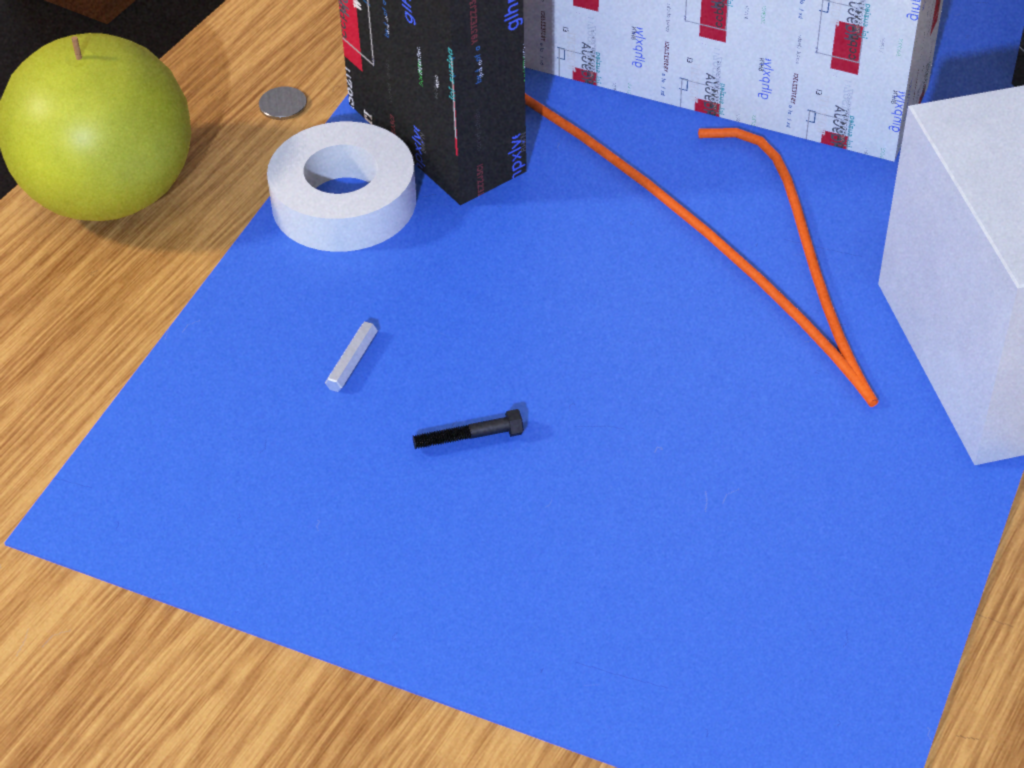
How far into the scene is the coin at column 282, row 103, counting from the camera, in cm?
89.3

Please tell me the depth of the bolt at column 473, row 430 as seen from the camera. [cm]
74.7

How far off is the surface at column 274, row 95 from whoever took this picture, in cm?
89.7

